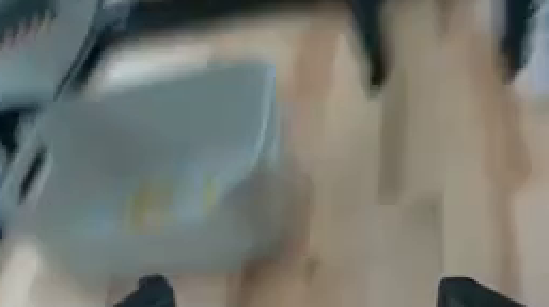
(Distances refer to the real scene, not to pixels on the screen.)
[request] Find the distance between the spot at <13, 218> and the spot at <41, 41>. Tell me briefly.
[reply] Roughly 105.0 inches.
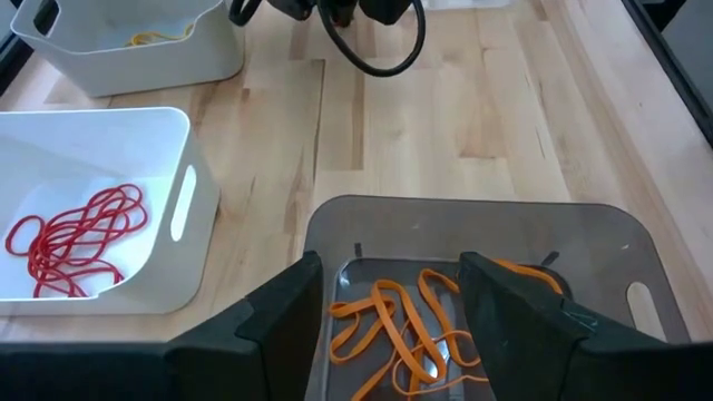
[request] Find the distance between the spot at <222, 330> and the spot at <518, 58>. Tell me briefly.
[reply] Roughly 16.9 inches.
